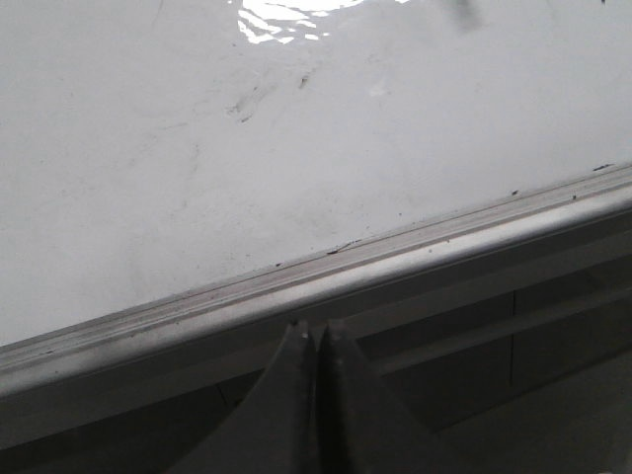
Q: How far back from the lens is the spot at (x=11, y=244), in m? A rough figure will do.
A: The spot at (x=11, y=244) sits about 0.21 meters away.
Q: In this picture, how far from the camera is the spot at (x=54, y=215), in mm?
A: Around 208 millimeters.
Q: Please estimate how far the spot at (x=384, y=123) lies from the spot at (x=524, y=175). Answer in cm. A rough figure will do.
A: Approximately 7 centimeters.
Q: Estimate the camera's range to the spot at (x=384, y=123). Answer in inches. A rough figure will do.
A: Estimated at 9 inches.
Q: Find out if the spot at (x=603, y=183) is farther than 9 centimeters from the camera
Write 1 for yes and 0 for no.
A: 1
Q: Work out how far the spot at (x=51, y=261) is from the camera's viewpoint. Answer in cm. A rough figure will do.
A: 21 centimeters or so.
